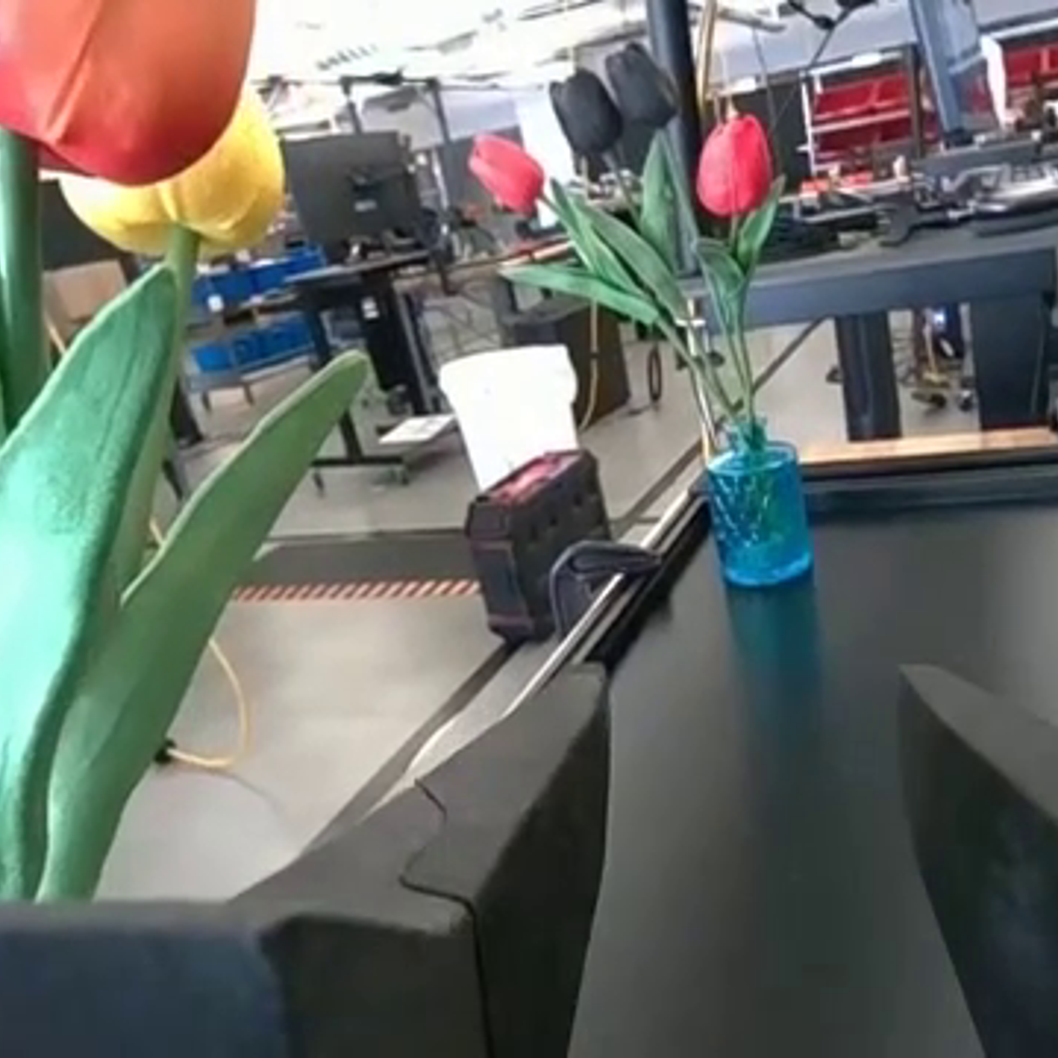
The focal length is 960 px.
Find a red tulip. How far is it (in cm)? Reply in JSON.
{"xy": [736, 157], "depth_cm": 43.7}
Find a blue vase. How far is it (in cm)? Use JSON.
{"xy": [756, 489], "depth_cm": 60.7}
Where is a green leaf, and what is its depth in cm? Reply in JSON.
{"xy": [36, 601], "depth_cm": 11.9}
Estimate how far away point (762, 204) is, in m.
0.473
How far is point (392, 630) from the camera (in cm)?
275.9
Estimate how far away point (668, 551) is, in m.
0.689
